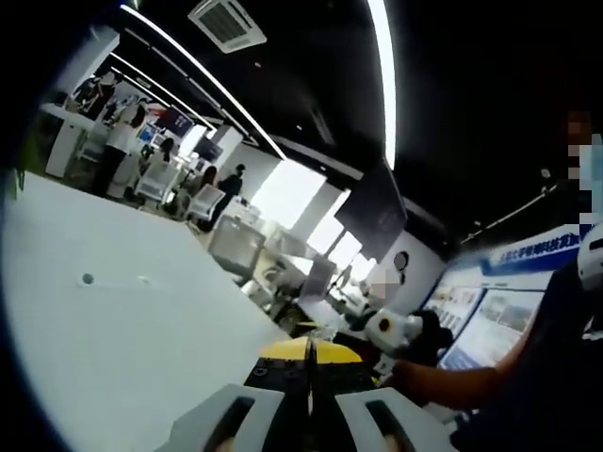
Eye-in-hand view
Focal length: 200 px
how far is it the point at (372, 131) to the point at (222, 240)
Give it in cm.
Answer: About 267.1 centimeters
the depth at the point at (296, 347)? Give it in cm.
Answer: About 9.4 centimeters
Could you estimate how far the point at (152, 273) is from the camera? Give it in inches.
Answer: About 19.9 inches
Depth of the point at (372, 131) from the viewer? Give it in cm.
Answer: About 262.0 centimeters
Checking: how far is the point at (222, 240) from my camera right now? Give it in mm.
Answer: About 1335 millimeters
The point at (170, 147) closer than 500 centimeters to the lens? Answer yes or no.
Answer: Yes
